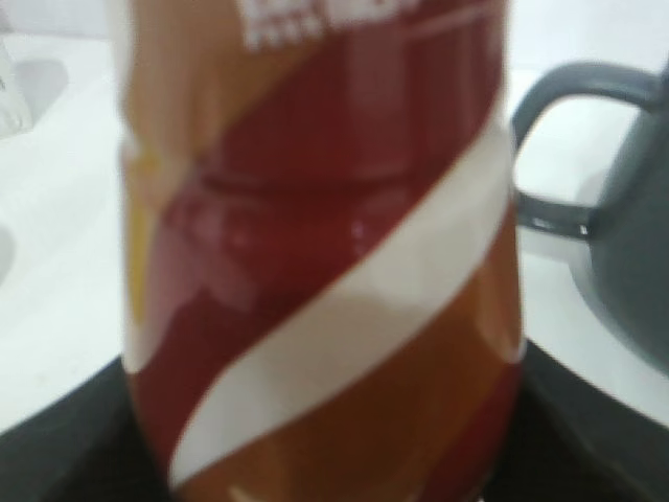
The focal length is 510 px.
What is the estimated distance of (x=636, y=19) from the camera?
0.258 metres

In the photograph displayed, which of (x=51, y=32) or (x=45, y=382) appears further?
(x=51, y=32)

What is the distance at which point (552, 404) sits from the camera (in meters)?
0.079

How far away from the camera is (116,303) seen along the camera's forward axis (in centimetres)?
20.3

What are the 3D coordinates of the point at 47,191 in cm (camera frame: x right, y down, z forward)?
(-14.5, -2.0, 26.0)

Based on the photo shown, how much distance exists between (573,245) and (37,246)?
0.759ft

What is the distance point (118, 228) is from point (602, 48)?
0.260 meters

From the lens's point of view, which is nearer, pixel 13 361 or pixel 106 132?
pixel 13 361

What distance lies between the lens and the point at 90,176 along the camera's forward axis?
0.267 metres

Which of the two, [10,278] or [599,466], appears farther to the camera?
[10,278]

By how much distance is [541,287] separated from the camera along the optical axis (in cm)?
19.8

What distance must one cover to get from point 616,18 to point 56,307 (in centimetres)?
29.1

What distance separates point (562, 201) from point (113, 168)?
223 millimetres

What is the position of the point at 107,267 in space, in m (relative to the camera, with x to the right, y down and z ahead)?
(-0.097, 0.015, 0.218)

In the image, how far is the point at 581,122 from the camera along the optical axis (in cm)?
27.6

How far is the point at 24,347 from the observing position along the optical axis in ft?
0.624

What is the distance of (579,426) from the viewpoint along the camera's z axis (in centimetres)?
7.3

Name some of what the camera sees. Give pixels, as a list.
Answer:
- bottle (325, 242)
- dark grey mug (618, 220)
